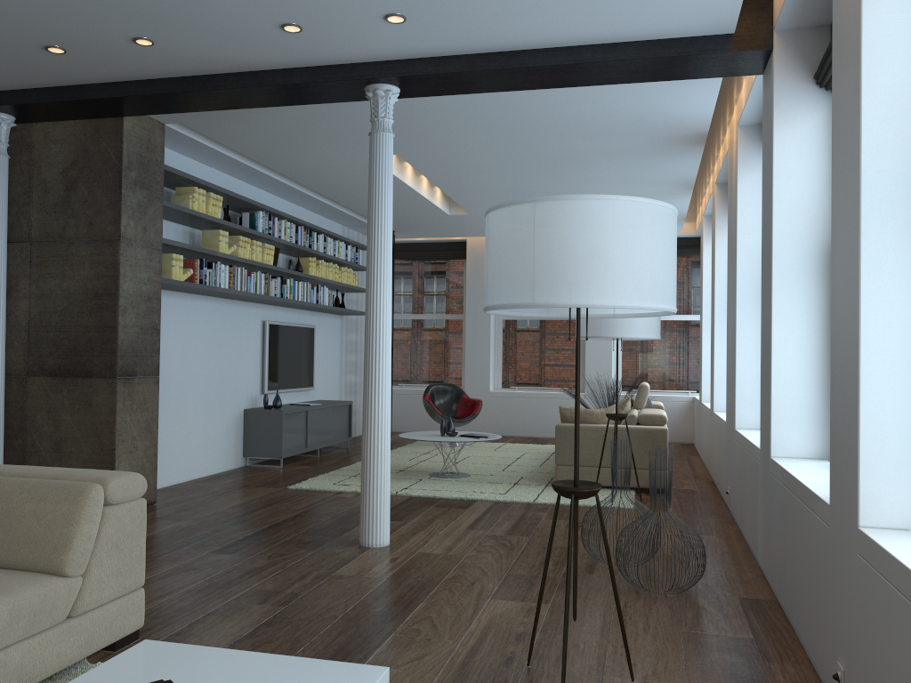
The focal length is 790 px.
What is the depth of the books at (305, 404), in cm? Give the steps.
Edges: (288, 404), (322, 404)
Real size ≈ 39.3 cm
Size in pixels = 322 − 288 = 34 px
Depth = focal length × real size / size in pixels = 790 × 39.3 / 34 = 913.1 cm
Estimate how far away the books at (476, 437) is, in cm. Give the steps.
Edges: (458, 435), (499, 438)
Real size ≈ 40.1 cm
Size in pixels = √((499 − 458)² + (438 − 435)²) = 41 px
Depth = focal length × real size / size in pixels = 790 × 40.1 / 41 = 772.7 cm
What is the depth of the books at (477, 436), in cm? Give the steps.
Edges: (460, 434), (500, 437)
Real size ≈ 39.4 cm
Size in pixels = √((500 − 460)² + (437 − 434)²) = 40 px
Depth = focal length × real size / size in pixels = 790 × 39.4 / 40 = 778.1 cm
